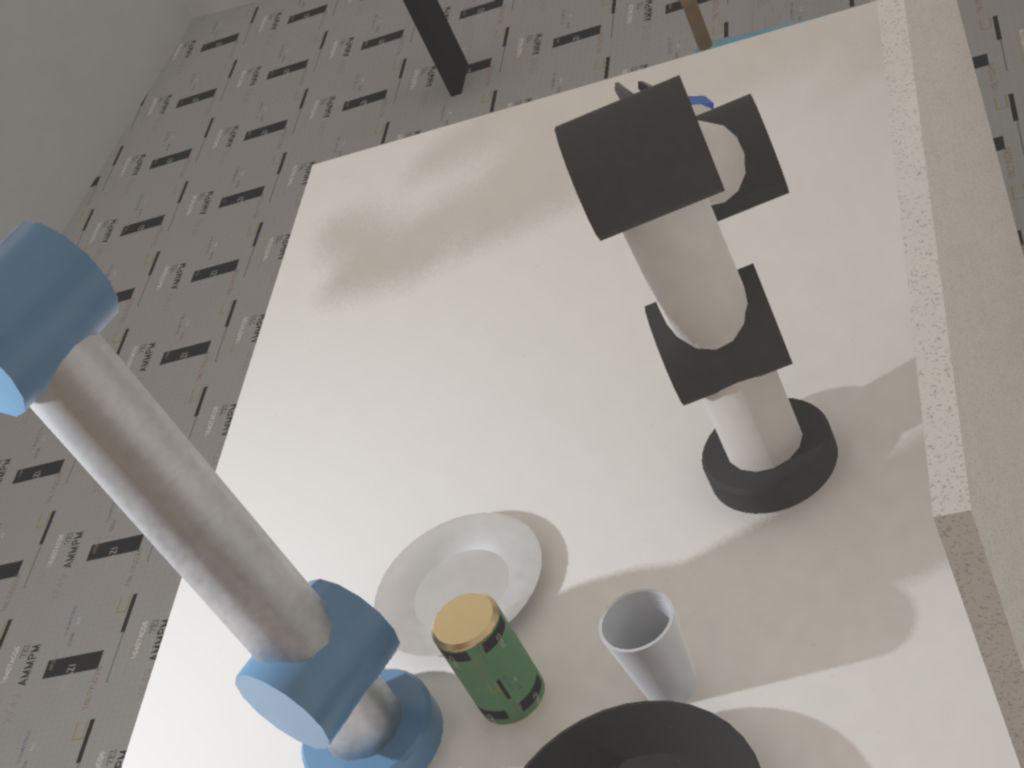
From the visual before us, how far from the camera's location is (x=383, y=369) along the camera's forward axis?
2.058 meters

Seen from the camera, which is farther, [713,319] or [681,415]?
[681,415]

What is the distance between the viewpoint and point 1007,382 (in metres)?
1.436

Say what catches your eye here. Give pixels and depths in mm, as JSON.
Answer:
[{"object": "can", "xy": [488, 658], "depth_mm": 1511}]

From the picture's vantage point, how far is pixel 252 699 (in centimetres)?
153.1

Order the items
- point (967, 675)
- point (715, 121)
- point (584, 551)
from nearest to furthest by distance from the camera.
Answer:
point (967, 675)
point (715, 121)
point (584, 551)

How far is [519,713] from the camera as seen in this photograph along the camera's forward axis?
1.561 m

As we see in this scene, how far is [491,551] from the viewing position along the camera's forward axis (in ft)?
5.728

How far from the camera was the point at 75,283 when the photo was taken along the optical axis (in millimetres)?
1298

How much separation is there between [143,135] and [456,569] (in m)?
3.460

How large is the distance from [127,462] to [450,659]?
0.352 metres

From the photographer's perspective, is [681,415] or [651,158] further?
[681,415]

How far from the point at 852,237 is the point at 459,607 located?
0.668 metres

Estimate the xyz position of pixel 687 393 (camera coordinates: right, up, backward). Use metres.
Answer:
(0.161, -0.009, -1.549)

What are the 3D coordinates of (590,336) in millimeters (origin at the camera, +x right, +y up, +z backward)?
(90, 55, -1946)

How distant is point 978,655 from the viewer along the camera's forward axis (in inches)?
56.21

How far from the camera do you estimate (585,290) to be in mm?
2014

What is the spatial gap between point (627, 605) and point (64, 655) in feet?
6.949
